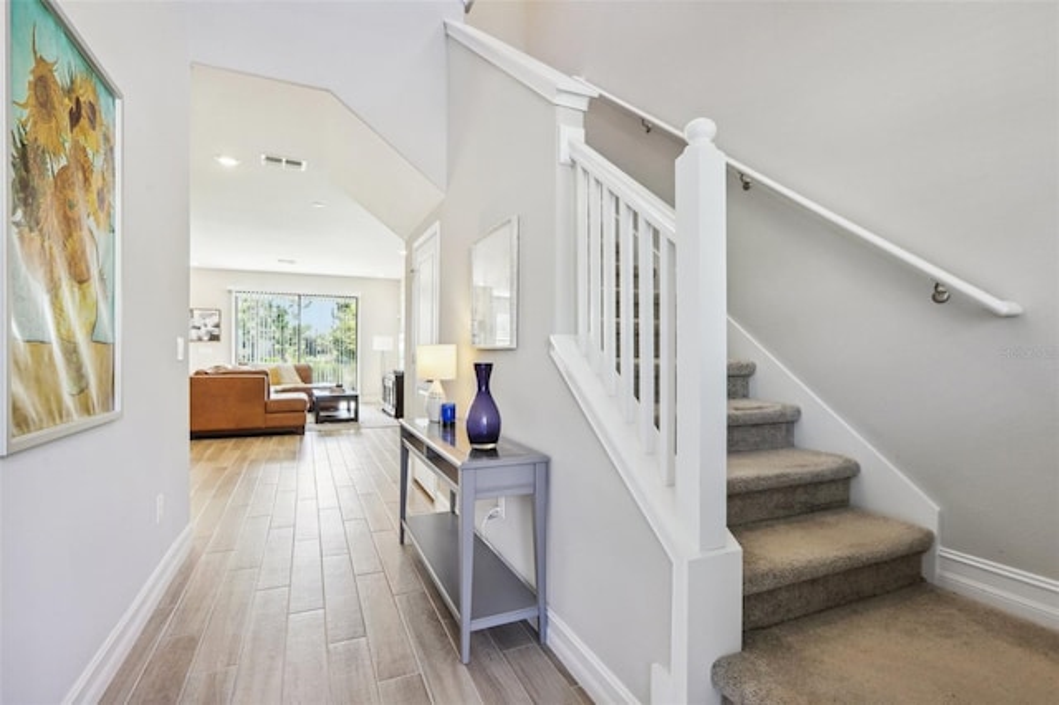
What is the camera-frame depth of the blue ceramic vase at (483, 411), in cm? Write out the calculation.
Opposite edges: (483, 361), (483, 449)
True size across the view ≈ 36.9 cm
Apparent size = 449 − 361 = 88 px
Focal length ≈ 490 px
Distance from the camera = focal length × true size / apparent size = 490 × 36.9 / 88 = 205.5 cm
